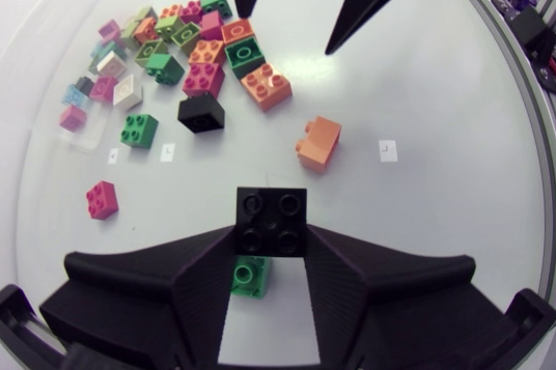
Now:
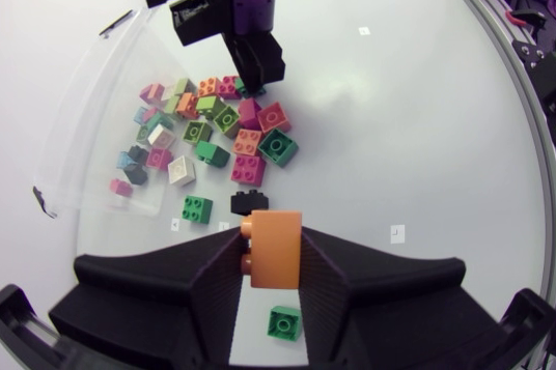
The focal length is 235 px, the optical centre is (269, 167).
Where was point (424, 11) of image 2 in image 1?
out of view
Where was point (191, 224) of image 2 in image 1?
[130, 151]
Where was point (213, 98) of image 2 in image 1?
[174, 18]
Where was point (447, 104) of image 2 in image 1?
[427, 35]
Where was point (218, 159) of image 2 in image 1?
[171, 74]
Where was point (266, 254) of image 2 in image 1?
moved
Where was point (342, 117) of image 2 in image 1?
[316, 33]
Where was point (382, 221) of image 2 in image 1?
[367, 135]
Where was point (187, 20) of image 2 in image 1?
out of view
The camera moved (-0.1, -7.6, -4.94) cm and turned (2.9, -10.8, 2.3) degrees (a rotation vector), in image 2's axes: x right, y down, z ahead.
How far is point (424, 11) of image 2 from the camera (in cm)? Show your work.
Match in image 1: out of view, so can't triangulate
Estimated depth ≈ 25.6 cm
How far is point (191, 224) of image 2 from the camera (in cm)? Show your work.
Match in image 1: (130, 151)
Lens distortion: too large to triangulate
Estimated depth ≈ 30.0 cm
